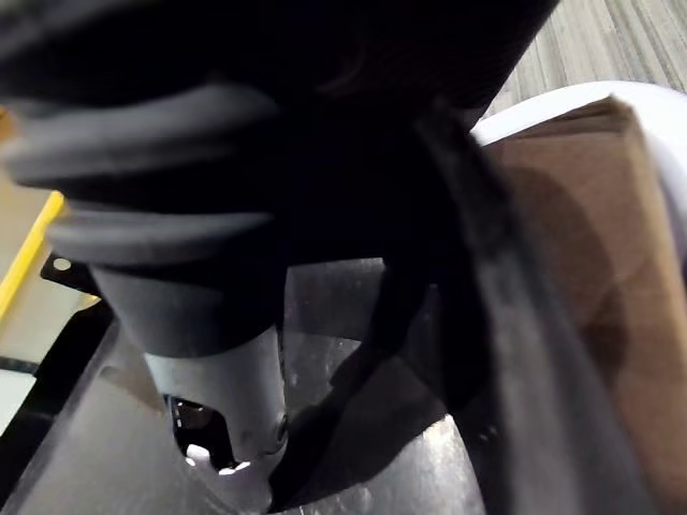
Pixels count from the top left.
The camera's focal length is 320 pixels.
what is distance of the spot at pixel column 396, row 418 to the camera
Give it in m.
About 0.109 m from the camera.
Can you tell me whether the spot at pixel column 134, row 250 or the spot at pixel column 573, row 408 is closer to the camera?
Looks like the spot at pixel column 134, row 250.
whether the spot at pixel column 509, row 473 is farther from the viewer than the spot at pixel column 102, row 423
No
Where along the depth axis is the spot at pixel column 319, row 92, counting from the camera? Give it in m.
It's 0.061 m away.
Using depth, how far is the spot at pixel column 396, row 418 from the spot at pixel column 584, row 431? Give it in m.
It's about 0.053 m.
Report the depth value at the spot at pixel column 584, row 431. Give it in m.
Estimated at 0.090 m.
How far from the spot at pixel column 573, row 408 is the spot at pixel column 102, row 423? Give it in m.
~0.167 m
